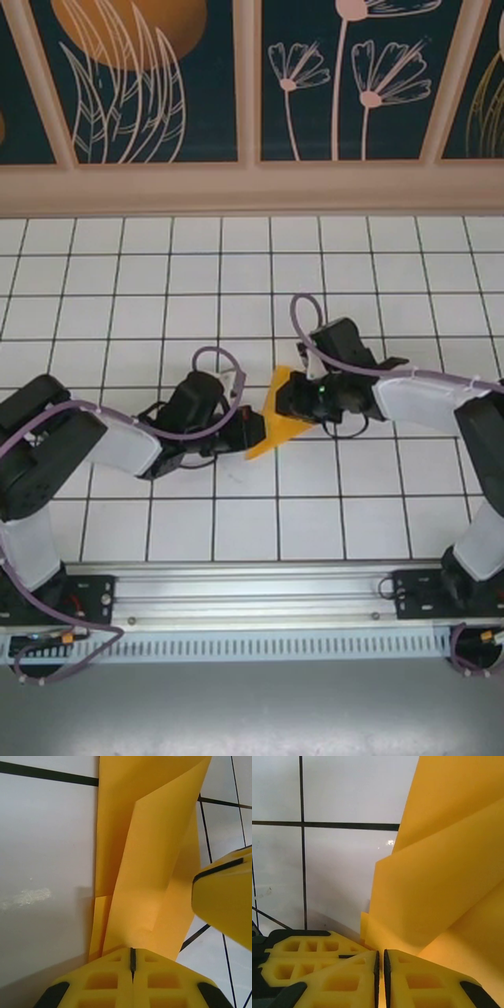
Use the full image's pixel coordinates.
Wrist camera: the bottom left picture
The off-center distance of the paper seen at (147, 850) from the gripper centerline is 0.6 cm to the right.
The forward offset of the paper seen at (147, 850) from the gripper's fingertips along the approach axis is 2.3 cm.
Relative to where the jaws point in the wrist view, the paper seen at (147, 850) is 4.3 cm up.
